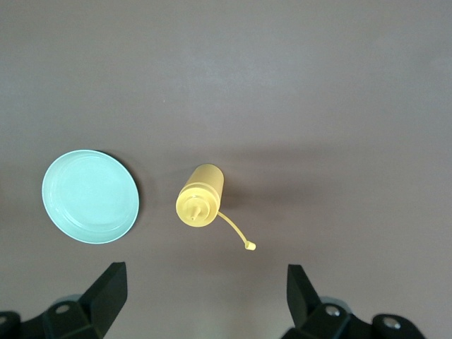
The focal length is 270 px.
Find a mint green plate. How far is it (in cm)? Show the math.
Pixel: (90, 192)
Opposite edges: (55, 161), (126, 231)
Span in the image = √((126 − 55)² + (231 − 161)²) = 100 px
Real span ≈ 19.8 cm
Depth = focal length × real span ÷ span in the image = 270 × 19.8 ÷ 100 = 53.5 cm
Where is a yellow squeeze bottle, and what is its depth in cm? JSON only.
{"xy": [198, 201], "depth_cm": 38.6}
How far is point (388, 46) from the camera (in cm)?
48.7
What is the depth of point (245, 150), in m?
0.538
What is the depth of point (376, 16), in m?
0.477
